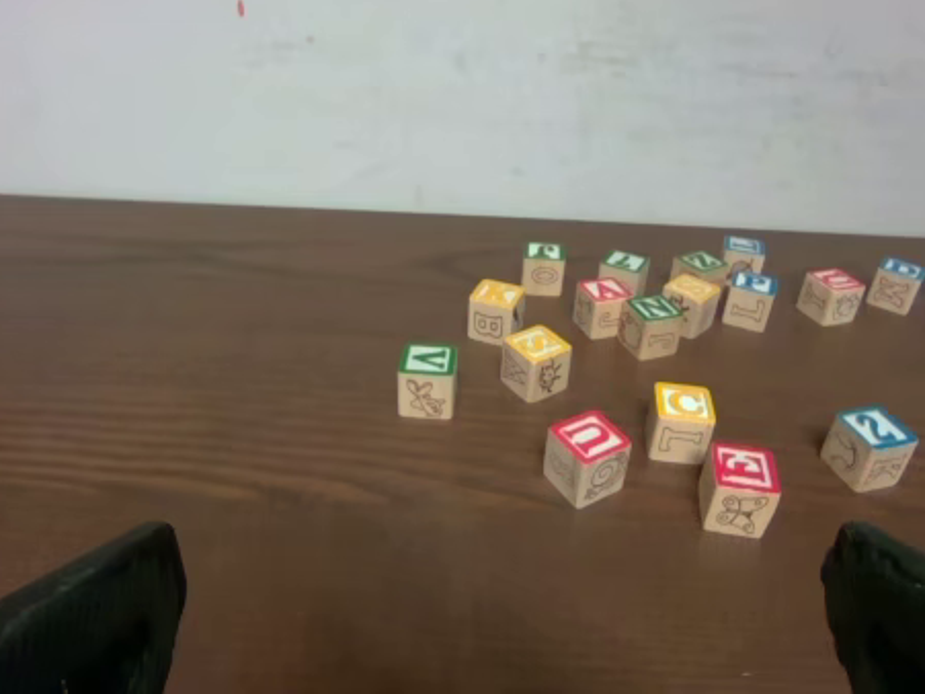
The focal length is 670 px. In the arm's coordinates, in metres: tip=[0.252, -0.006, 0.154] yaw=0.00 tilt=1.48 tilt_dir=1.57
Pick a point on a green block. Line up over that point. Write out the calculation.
Green block: pixel (427, 358)
Where the gripper would land: below the image
Error right in the image ≈ -0.032 m
Error up in the image ≈ 0.244 m
Image right, in the arm's axes = (cos(yaw), sin(yaw)) = (cos(0.00), sin(0.00)) = (1.000, 0.000)
Image up, in the arm's axes = (-sin(yaw), cos(yaw)) = (0.000, 1.000)
Move = error right * image right + error up * image up = -0.032 * (1.000, 0.000) + 0.244 * (0.000, 1.000) = (-0.032, 0.244) m
Target = tip + move = (0.252, -0.006) + (-0.032, 0.244) = (0.220, 0.238) m
Length of the move = sqrt((-0.032)^2 + 0.244^2) = 0.246 m
Lined up before moving (within 0.02 m)? 0.246 >= 0.02, so no
